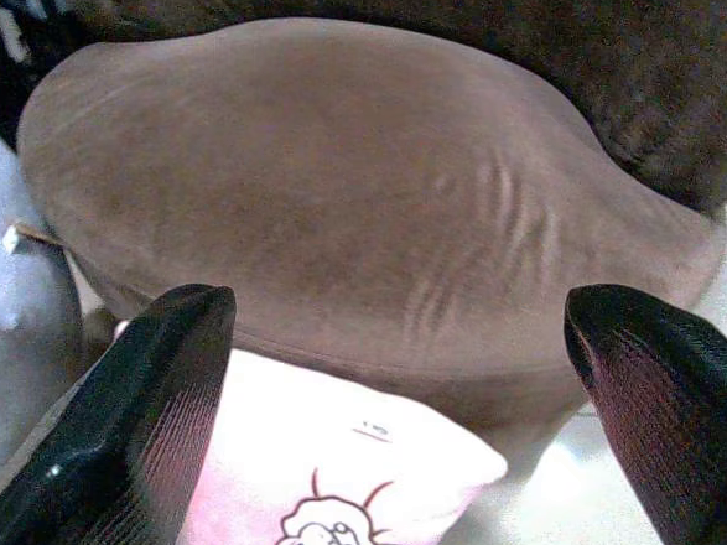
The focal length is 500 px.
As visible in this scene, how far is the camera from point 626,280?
432 mm

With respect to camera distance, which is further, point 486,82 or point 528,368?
point 486,82

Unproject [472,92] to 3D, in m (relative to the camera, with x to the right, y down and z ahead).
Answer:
(0.124, -0.205, 0.567)

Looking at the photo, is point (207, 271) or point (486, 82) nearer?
point (207, 271)

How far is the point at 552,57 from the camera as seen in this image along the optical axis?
24.34 inches

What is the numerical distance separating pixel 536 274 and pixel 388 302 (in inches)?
5.05

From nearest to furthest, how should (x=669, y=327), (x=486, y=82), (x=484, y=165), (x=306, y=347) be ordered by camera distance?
(x=669, y=327) < (x=306, y=347) < (x=484, y=165) < (x=486, y=82)

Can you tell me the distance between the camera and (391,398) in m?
0.38

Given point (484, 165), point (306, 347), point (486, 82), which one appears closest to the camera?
point (306, 347)

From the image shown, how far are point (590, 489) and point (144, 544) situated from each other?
746 mm

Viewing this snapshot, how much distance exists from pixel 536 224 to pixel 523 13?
1.142ft

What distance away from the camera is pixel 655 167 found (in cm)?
49.2

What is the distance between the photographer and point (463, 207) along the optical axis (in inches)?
17.20

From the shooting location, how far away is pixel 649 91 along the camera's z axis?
1.536ft

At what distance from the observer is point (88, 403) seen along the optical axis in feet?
0.20

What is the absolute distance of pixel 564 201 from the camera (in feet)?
1.51

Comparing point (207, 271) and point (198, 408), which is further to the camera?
point (207, 271)

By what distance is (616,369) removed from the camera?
8.5cm

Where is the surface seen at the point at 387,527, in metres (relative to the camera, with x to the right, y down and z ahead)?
(0.016, 0.176, 0.352)

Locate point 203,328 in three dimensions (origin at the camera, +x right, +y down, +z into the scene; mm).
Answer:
(-27, 10, 85)

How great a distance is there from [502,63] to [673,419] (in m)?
0.67

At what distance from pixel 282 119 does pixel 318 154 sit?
0.06 meters

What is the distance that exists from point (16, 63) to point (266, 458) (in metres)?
1.12
